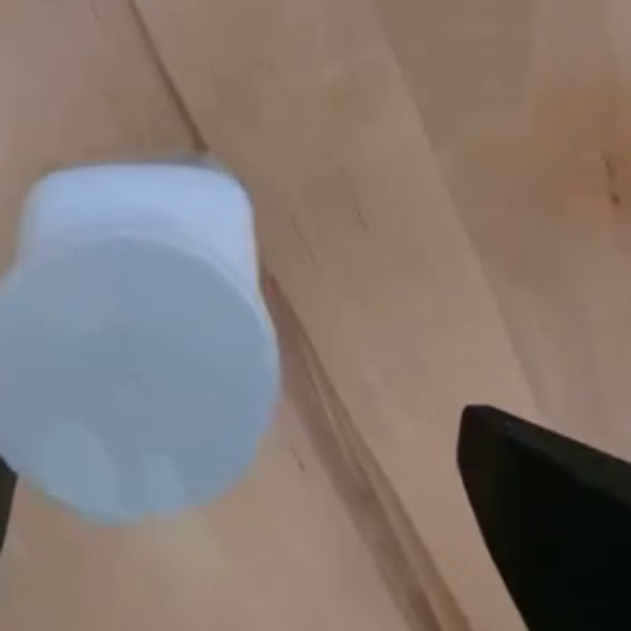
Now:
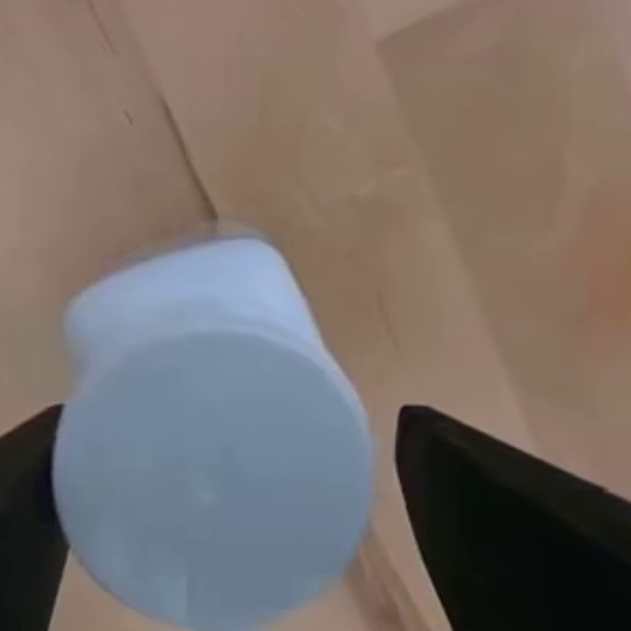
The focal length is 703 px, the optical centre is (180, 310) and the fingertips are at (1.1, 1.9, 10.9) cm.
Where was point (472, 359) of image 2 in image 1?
[444, 246]
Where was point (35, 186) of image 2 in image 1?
[4, 91]
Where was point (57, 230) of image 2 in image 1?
[27, 134]
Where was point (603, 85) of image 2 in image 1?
out of view
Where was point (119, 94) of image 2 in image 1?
out of view
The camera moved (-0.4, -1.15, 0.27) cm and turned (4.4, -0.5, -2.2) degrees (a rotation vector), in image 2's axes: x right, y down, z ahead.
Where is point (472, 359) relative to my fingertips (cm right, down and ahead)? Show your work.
In image 1: (444, 246)
Lens distortion: small
With the camera's turn undone = (444, 246) rotated by (-4.4, 0.5, 2.2) degrees = (451, 310)
Shift in y = 310 - 359 = -49 px
Pixels from centre = 310 - 310 = 0 px
Depth = (focal length × move down - pixels from centre × move ahead) / shift = (703 × (-1.15) - 0 × 0.27) / (-49) = (-808.45 - 0) / (-49) = -808.45 / (-49) = 16.5 cm
Right of the camera = (x - centre x) × depth / focal length = (472 - 180) × 16.5 / 703 = 6.9 cm
Down from the camera = (y - centre y) × depth / focal length = (359 - 310) × 16.5 / 703 = 1.2 cm
Offset = (right, down, depth) - fingertips = (6.9, 1.2, 16.5) - (1.1, 1.9, 10.9) = (5.8, -0.7, 5.6) cm
Would the fingertips close on that exact spot? no
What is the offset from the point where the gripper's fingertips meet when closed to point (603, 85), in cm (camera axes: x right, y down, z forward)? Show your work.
In image 1: out of view, so can't triangulate
Estimated depth ≈ 15.2 cm
Right of the camera ≈ 9.3 cm
Down from the camera ≈ -4.9 cm
Offset = (right, down, depth) - fingertips = (9.3, -4.9, 15.2) - (1.1, 1.9, 10.9) = (8.2, -6.8, 4.3) cm
Would the fingertips close on that exact spot? no
